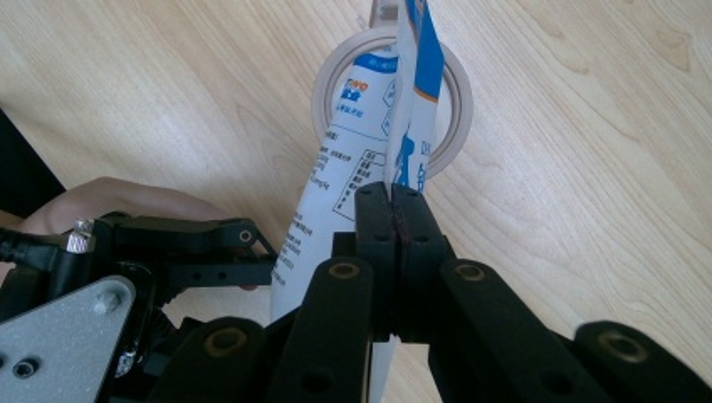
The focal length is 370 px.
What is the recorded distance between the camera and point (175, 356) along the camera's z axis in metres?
0.053

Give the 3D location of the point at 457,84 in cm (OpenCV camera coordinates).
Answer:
(5.0, -5.7, 17.9)

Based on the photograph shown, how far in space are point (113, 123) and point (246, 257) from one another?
18.5 cm

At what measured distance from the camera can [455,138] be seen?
179 millimetres

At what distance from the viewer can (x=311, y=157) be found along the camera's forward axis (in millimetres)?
270

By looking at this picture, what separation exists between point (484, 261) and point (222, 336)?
0.818 feet

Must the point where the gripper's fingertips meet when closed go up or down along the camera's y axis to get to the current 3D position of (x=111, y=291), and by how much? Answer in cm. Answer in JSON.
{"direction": "down", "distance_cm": 1.9}

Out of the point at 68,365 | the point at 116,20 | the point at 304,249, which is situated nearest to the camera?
the point at 68,365

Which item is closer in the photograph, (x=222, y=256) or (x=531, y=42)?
(x=222, y=256)

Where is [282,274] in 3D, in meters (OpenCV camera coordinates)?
(-0.031, 0.031, 0.154)

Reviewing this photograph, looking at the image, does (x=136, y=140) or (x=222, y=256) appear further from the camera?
(x=136, y=140)

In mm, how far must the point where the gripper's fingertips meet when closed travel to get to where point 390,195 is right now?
10

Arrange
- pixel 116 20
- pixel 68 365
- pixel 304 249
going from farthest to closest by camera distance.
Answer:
1. pixel 116 20
2. pixel 304 249
3. pixel 68 365

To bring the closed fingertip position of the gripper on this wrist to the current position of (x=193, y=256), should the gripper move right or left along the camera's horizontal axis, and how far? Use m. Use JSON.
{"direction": "left", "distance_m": 0.080}

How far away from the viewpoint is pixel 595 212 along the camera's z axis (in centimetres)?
27.6

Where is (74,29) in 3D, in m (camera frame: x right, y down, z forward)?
(-0.205, -0.125, 0.264)

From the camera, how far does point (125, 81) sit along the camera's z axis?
266 mm

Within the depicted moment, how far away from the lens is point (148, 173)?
0.269m

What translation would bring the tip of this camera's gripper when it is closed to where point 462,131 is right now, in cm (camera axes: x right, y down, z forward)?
(4.4, -4.1, 6.7)

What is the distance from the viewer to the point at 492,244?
0.275 meters

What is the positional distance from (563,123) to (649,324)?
0.170 m

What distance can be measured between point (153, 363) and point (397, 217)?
0.131 meters

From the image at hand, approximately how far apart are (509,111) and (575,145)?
5.6 centimetres

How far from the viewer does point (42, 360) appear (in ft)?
0.319

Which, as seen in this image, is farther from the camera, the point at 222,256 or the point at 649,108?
the point at 649,108

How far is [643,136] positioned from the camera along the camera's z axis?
0.275 m
